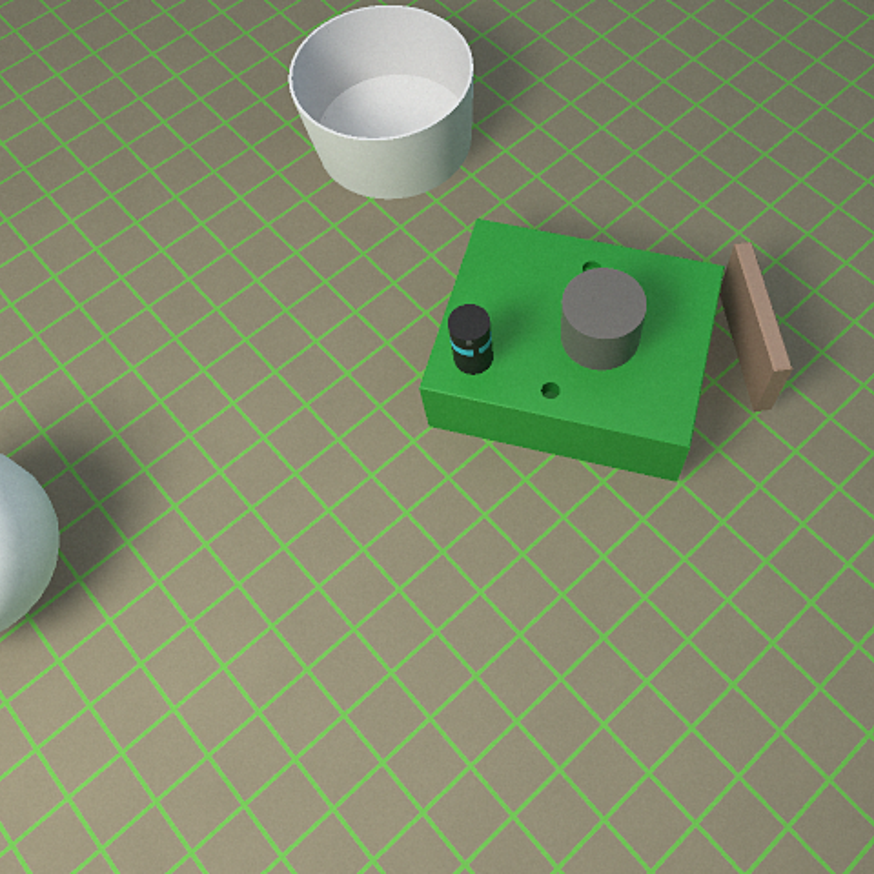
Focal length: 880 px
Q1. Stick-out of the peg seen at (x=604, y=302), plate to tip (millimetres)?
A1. 21 mm.

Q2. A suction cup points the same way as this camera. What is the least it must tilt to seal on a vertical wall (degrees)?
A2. 64°.

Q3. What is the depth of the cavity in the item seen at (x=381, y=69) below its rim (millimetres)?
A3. 34 mm.

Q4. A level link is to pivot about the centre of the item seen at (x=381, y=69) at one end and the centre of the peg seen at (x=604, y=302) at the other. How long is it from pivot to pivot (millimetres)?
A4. 150 mm.

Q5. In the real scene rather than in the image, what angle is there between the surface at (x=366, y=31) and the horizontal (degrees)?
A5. 86°.

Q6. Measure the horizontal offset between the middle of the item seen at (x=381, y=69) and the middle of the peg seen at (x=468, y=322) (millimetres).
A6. 137 mm.

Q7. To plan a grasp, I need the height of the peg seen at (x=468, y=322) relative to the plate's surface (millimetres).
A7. 23 mm.

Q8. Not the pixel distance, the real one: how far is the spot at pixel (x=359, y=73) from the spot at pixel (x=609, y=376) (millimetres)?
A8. 200 mm.

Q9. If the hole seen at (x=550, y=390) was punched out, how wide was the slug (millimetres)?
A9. 7 mm.

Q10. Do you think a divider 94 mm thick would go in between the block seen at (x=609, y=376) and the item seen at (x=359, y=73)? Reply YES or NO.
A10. NO.

